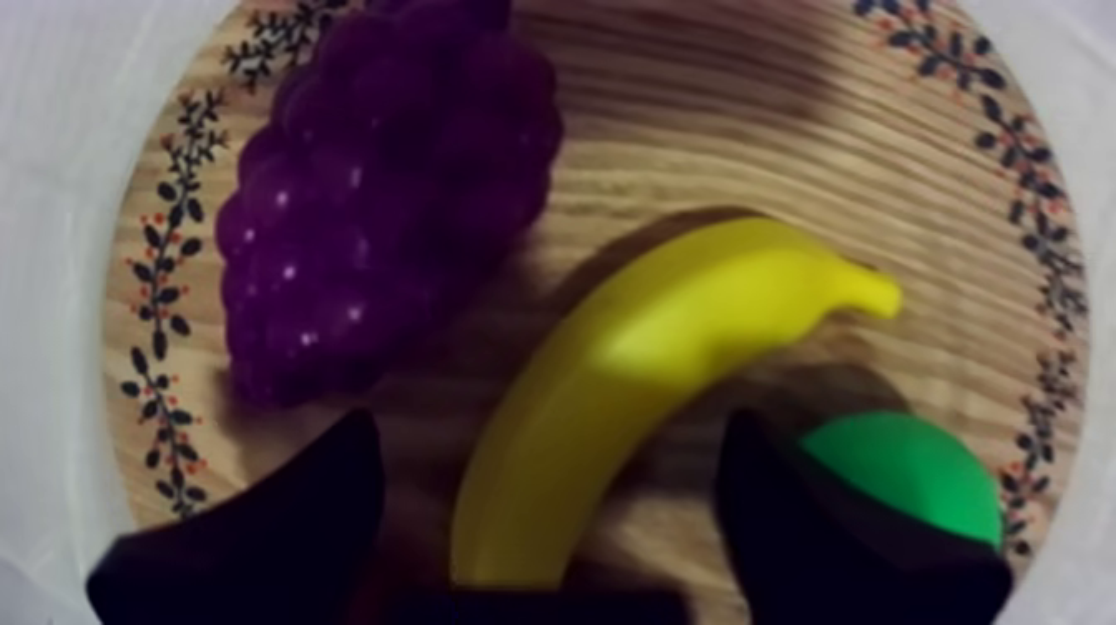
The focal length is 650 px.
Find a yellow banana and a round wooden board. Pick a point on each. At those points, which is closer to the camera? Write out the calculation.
Yellow banana: at (665, 341), depth: about 13.1 cm
Round wooden board: at (698, 102), depth: about 15.5 cm
Depths: 13.1 < 15.5
Answer: yellow banana
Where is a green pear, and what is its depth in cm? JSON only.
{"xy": [897, 476], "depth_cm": 12.0}
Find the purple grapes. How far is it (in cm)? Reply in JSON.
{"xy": [374, 200], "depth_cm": 11.6}
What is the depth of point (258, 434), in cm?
16.5
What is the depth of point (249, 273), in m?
0.12
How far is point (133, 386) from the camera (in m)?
0.16
